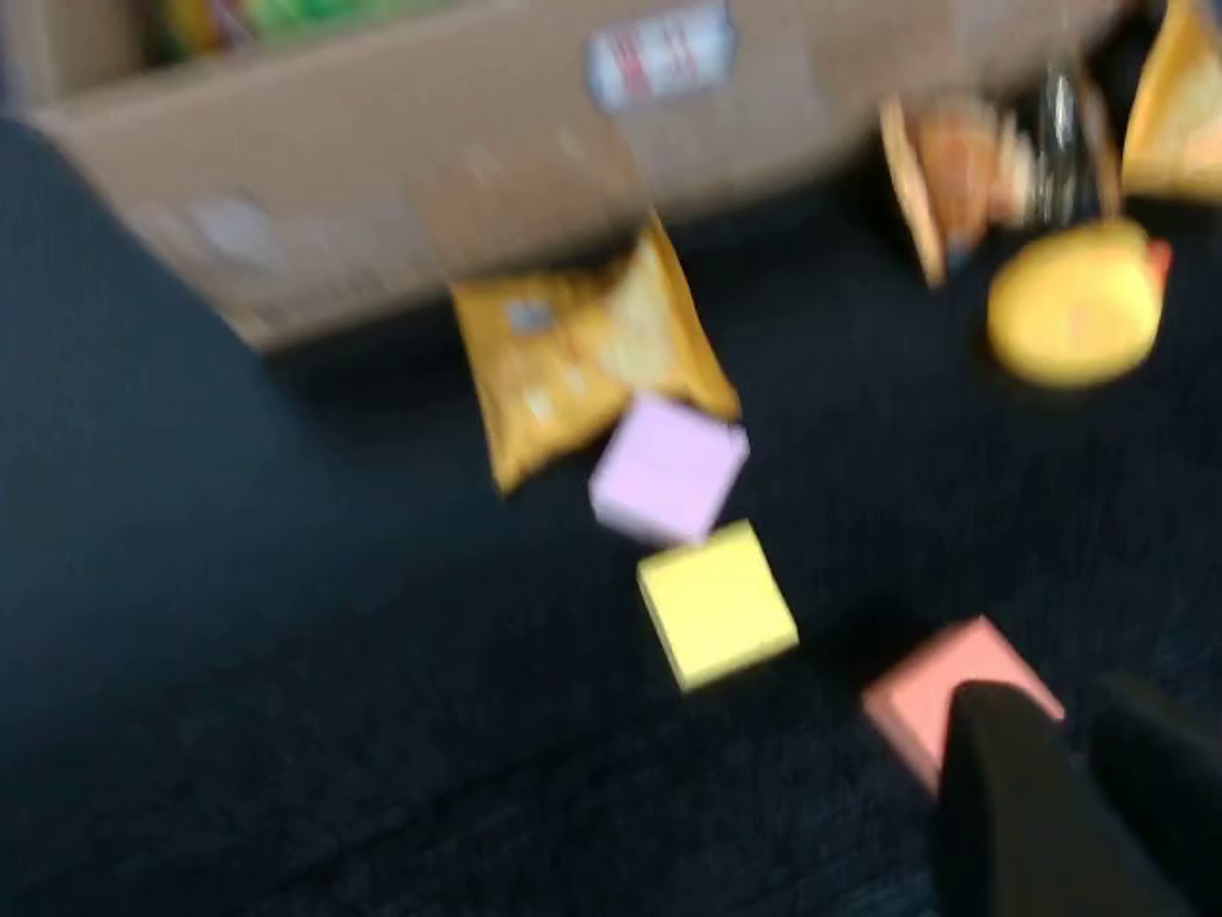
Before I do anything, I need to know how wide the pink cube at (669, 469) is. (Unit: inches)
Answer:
1.5 in.
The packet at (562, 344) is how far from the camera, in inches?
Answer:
13.9 in.
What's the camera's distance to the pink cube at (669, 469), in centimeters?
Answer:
34.3 cm.
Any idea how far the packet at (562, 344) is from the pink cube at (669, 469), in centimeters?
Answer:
5.1 cm.
